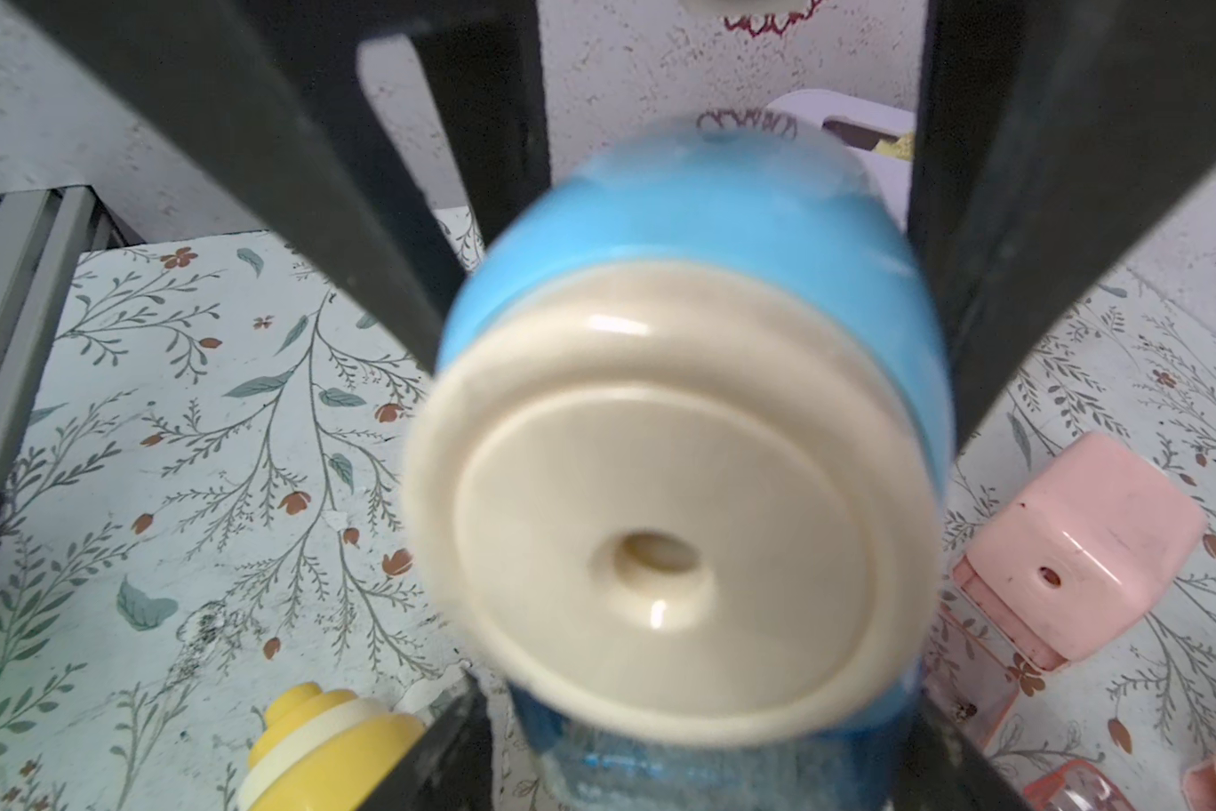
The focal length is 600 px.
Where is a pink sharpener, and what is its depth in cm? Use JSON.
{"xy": [1076, 557], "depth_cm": 21.2}
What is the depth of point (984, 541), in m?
0.243
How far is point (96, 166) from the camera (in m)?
0.383
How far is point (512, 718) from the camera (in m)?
0.222
